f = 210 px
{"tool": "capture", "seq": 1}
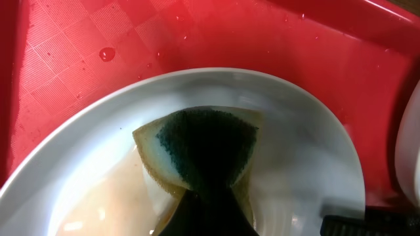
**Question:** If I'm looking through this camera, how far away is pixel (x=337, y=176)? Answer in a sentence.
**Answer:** The camera is separated from pixel (x=337, y=176) by 11.3 centimeters.

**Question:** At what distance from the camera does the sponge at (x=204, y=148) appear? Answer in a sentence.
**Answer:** The camera sees the sponge at (x=204, y=148) at a depth of 8.5 centimeters.

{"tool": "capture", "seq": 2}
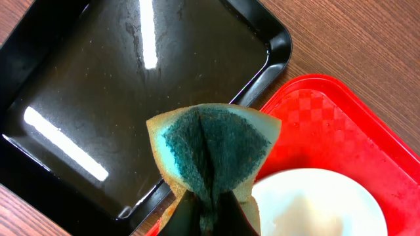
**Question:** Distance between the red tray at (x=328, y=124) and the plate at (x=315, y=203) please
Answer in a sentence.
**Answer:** Going straight from the red tray at (x=328, y=124) to the plate at (x=315, y=203) covers 8.9 centimeters.

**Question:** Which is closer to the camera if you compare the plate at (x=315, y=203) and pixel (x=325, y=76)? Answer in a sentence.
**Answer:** Of the plate at (x=315, y=203) and pixel (x=325, y=76), the lower depth value goes to pixel (x=325, y=76).

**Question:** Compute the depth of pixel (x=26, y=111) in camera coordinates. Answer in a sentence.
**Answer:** From the look of it, pixel (x=26, y=111) is 21.9 centimeters from the camera.

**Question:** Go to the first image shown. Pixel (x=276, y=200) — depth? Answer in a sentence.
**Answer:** Pixel (x=276, y=200) appears at a camera distance of 11.6 centimeters.

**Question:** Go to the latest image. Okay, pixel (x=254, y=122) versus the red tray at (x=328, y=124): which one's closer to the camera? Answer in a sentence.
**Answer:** When pixel (x=254, y=122) and the red tray at (x=328, y=124) are compared by distance to the camera, the closer is pixel (x=254, y=122).

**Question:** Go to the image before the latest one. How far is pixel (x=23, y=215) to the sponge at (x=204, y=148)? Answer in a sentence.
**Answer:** Between pixel (x=23, y=215) and the sponge at (x=204, y=148), the distance is 8.2 centimeters.

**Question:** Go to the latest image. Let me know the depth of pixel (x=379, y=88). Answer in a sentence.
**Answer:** The camera's distance to pixel (x=379, y=88) comes out to 22.4 centimeters.

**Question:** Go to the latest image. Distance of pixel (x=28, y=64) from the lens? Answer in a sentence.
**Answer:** The camera sees pixel (x=28, y=64) at a depth of 20.6 centimeters.

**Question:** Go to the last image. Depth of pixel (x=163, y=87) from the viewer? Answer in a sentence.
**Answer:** From the look of it, pixel (x=163, y=87) is 21.8 centimeters from the camera.

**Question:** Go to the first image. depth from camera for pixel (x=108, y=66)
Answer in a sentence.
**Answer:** Pixel (x=108, y=66) lies at roughly 9.2 centimeters from the camera.

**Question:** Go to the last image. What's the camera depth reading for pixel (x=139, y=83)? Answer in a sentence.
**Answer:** Relative to the camera, pixel (x=139, y=83) sits at a depth of 21.7 centimeters.

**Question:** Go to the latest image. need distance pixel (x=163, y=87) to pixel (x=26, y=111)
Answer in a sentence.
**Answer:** The segment joining pixel (x=163, y=87) and pixel (x=26, y=111) has a length of 14.6 centimeters.

